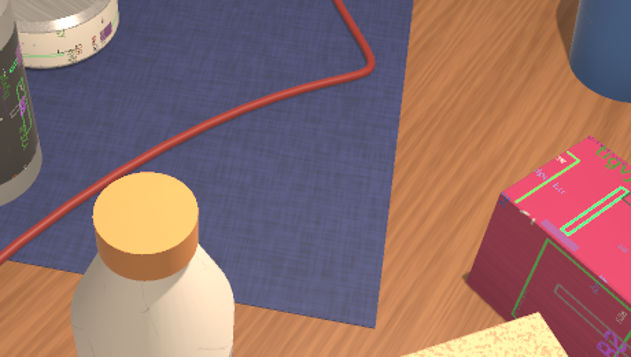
From the camera, how far is the can at (59,2)?
A) 348 mm
B) 508 mm
C) 741 mm
D) 239 mm
B
Could you estimate how far the surface at (565,177) is from the camera?
A) 826 mm
B) 406 mm
B
The surface at (247,323): more than 200 mm from the lens or not?
A) Yes
B) No
A
What's the distance from my viewpoint to the surface at (128,297)?
A) 262 mm
B) 59 mm
C) 555 mm
D) 124 mm
A
What distance is the surface at (365,283) from the camera at?
A) 45 mm
B) 206 mm
C) 96 mm
D) 443 mm
D
Estimate the camera's range to the surface at (523,290).
A) 416 mm
B) 879 mm
A
